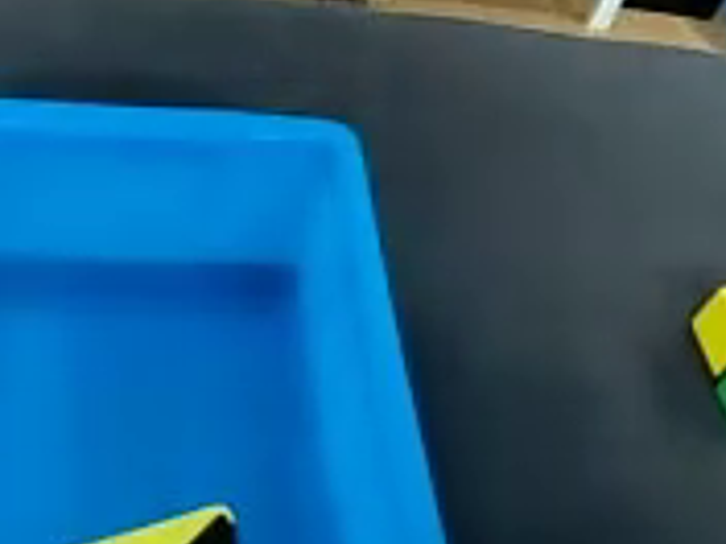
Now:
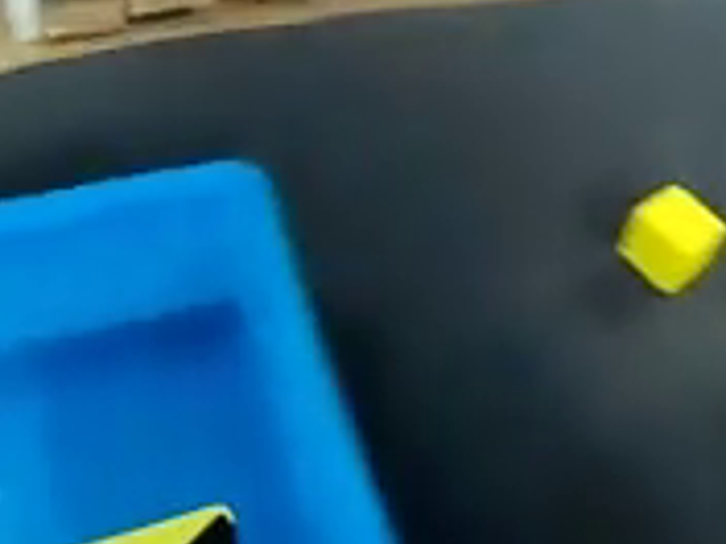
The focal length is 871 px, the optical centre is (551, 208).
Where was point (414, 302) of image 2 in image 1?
[469, 311]
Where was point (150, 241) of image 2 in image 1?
[228, 187]
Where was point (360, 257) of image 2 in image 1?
[423, 255]
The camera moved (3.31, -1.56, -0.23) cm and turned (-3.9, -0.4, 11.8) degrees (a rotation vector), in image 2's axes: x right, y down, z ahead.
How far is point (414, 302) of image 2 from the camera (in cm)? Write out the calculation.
Same point in image 1: (469, 311)
Lens distortion: small
With the camera's turn undone = (469, 311) rotated by (3.9, 0.4, -11.8) degrees = (492, 265)
Shift in x = 492 - 414 = 78 px
Pixels from centre = 492 - 551 = -59 px
Depth = (focal length * move right - pixels from centre * move ahead) / shift = (871 * 3.31 - (-59) * (-0.23)) / 78 = (2883.01 - 13.57) / 78 = 2869.44 / 78 = 36.8 cm
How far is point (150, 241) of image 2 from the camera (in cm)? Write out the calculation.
Same point in image 1: (228, 187)
Lens distortion: too large to triangulate
Depth ~ 28.7 cm
